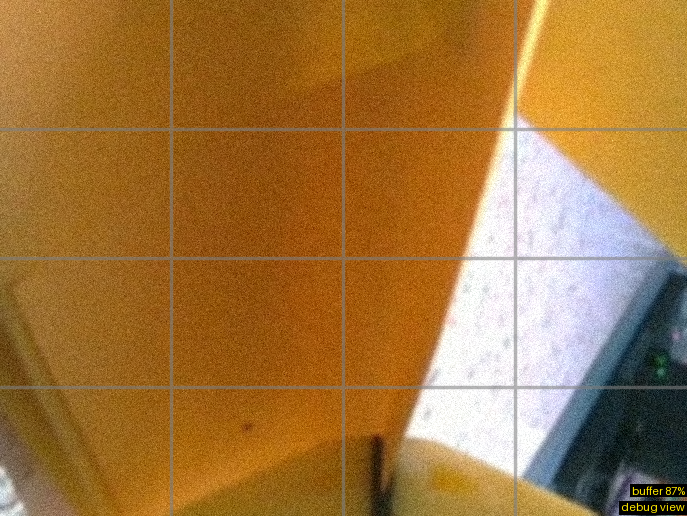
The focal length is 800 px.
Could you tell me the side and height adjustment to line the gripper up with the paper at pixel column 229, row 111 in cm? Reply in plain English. The in-plane displacement between the gripper axis and the paper at pixel column 229, row 111 amounts to 1.5 centimetres to the left and 4.4 centimetres up.
